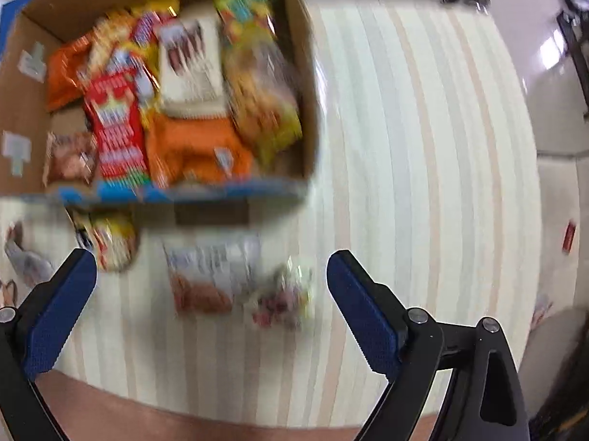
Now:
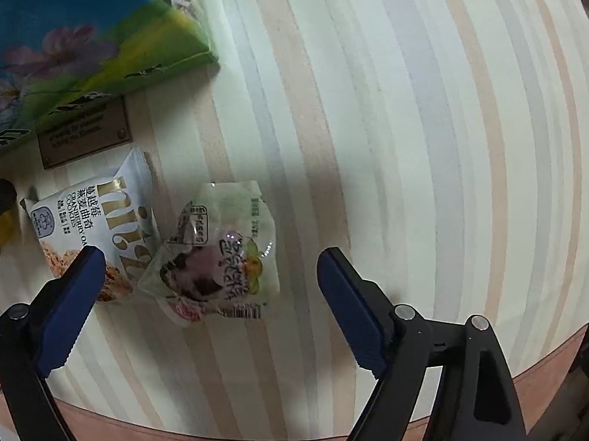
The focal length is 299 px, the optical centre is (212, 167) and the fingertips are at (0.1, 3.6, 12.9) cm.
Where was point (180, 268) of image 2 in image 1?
[270, 298]
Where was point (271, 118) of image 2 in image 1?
[323, 236]
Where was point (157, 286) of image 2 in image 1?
[253, 307]
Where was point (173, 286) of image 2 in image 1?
[265, 306]
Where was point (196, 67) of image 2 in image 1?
[294, 202]
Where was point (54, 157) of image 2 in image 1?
[185, 219]
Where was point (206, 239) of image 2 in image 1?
[286, 285]
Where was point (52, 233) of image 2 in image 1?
[187, 269]
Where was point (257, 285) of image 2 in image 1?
[304, 309]
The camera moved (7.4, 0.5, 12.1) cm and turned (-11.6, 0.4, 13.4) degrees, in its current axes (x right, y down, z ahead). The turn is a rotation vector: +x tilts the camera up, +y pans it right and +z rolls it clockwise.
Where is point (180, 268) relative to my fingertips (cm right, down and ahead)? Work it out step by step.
Match in image 1: (270, 298)
Lens distortion: too large to triangulate
Depth ≈ 12.0 cm
Right of the camera ≈ -1.4 cm
Down from the camera ≈ 4.3 cm
From the fingertips = (right, down, depth) - fingertips = (-1.4, 4.3, 12.0) - (0.1, 3.6, 12.9) = (-1.5, 0.7, -0.9) cm
Would the fingertips close on that exact spot? yes
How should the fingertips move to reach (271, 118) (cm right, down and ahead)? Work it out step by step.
Match in image 1: (323, 236)
Lens distortion: too large to triangulate
Depth ≈ 12.0 cm
Right of the camera = (x - centre x) · depth / focal length = (271 - 212) · 12.0 / 299 = 2.4 cm
Down from the camera = (y - centre y) · depth / focal length = (118 - 167) · 12.0 / 299 = -2.0 cm
From the fingertips = (right, down, depth) - fingertips = (2.4, -2.0, 12.0) - (0.1, 3.6, 12.9) = (2.3, -5.6, -0.9) cm
Would the fingertips close on that exact spot? no
